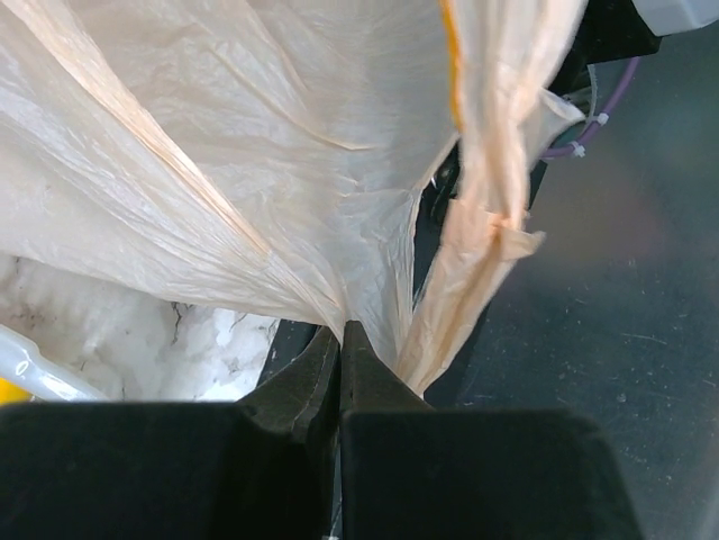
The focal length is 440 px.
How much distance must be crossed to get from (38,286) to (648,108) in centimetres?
47.7

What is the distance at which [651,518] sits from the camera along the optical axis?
17.37 inches

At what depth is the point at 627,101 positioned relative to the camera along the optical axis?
0.366 meters

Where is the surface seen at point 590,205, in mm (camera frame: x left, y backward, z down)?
(-192, -368, -59)

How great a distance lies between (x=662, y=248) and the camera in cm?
39.8

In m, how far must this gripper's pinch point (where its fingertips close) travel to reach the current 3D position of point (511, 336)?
0.250

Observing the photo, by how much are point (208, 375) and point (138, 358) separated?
0.044 m

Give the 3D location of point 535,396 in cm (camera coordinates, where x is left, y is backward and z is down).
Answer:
(-14.8, -37.6, 10.4)

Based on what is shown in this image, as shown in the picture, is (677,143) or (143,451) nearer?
(143,451)

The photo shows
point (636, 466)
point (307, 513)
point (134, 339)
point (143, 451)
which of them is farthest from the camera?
point (636, 466)

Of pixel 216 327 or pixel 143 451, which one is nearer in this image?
pixel 143 451

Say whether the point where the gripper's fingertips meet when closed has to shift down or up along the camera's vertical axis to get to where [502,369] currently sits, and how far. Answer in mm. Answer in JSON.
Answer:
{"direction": "down", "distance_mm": 59}

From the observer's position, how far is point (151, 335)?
279 millimetres

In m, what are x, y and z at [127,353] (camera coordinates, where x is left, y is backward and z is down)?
(0.148, -0.276, 0.049)

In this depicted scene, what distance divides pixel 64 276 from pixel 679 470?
1.870 ft

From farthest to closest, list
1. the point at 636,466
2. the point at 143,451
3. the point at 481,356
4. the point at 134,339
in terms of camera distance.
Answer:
the point at 636,466 > the point at 481,356 > the point at 134,339 > the point at 143,451

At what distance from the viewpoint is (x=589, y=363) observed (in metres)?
0.390

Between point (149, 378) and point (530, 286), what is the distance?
0.292m

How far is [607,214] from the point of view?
374 mm

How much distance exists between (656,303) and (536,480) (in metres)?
0.458

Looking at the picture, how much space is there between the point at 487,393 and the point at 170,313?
0.250 m

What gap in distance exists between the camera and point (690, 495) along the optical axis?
45.5 cm

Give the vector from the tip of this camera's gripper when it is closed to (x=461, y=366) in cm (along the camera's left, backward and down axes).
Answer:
(-8.5, -20.0, 5.3)

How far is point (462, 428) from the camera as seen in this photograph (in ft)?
0.105

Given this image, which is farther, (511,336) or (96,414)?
(511,336)

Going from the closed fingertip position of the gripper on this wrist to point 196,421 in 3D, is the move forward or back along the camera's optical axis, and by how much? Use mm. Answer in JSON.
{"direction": "back", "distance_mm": 117}

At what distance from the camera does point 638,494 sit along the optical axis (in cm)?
43.1
